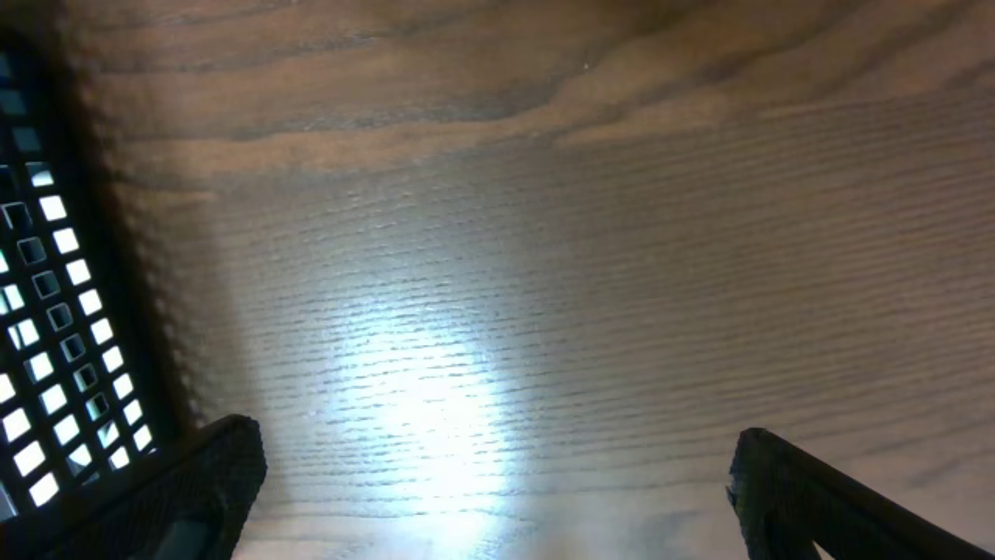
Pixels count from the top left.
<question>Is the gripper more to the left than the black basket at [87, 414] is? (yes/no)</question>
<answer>no</answer>
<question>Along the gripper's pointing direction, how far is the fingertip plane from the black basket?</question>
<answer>2.8 inches</answer>
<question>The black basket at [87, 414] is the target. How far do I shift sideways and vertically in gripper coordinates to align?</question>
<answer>left: 5.8 inches, down: 2.0 inches</answer>
